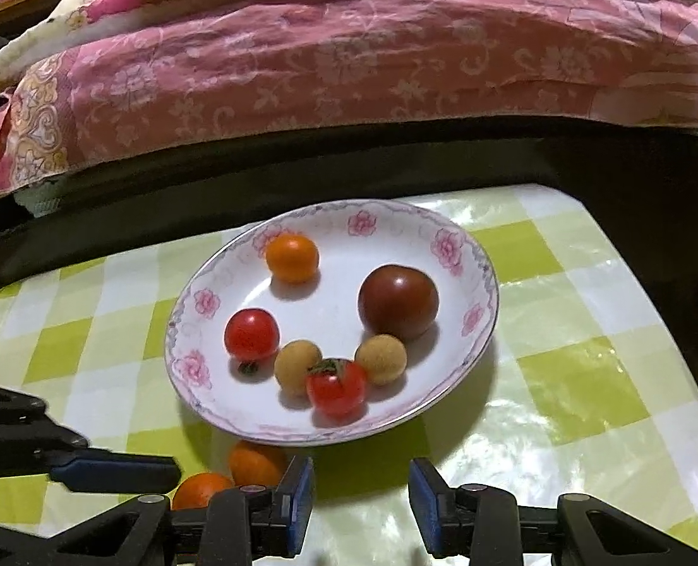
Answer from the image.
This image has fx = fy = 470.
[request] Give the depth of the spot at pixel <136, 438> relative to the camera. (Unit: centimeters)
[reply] Approximately 23.5 centimeters.
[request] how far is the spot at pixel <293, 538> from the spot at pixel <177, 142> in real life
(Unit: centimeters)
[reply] Approximately 31.9 centimeters.
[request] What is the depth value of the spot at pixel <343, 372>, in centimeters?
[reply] Approximately 20.2 centimeters.
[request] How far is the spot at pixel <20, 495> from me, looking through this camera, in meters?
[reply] Approximately 0.209 meters.
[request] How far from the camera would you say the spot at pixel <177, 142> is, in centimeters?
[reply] Approximately 33.4 centimeters.
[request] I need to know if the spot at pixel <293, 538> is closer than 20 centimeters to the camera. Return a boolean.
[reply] True
